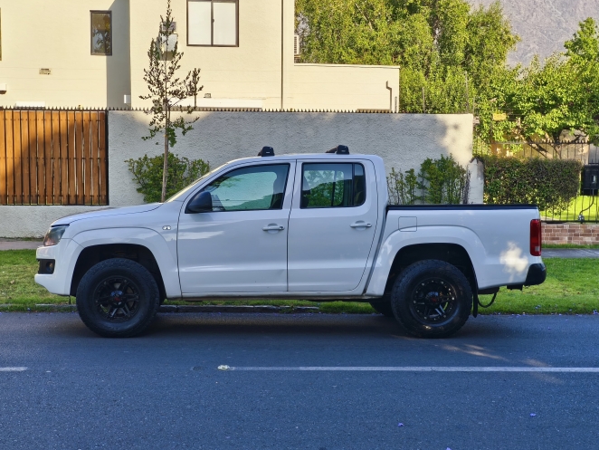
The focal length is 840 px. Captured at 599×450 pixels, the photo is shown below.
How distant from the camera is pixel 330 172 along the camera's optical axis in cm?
879

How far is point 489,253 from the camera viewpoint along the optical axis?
8.72 meters

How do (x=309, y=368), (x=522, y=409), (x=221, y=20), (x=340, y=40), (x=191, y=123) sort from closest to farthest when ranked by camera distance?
(x=522, y=409)
(x=309, y=368)
(x=191, y=123)
(x=221, y=20)
(x=340, y=40)

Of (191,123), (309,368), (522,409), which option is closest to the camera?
(522,409)

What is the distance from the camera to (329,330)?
9.26 metres

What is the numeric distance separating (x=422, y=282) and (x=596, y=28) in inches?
1720

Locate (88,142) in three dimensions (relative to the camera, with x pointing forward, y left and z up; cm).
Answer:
(1696, 425, 166)

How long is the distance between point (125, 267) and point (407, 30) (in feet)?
125

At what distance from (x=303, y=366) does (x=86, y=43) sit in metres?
21.0

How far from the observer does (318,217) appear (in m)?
8.61

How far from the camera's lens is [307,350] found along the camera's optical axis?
320 inches

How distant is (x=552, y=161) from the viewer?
58.0 ft

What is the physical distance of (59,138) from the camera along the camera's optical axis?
17.0m

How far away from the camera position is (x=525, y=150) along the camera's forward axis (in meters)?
19.1

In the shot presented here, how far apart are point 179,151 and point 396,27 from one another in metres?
30.1

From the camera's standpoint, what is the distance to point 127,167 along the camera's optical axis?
16.9 meters

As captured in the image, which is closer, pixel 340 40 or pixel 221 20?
pixel 221 20

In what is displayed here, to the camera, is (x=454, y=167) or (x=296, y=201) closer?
(x=296, y=201)

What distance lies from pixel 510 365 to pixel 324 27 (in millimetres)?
37277

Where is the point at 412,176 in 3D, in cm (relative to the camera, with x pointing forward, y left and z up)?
(1701, -227, 98)

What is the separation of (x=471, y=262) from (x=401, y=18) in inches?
1609

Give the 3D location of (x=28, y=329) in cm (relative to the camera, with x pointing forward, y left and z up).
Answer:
(911, 294, -113)

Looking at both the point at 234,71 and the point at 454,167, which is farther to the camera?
the point at 234,71
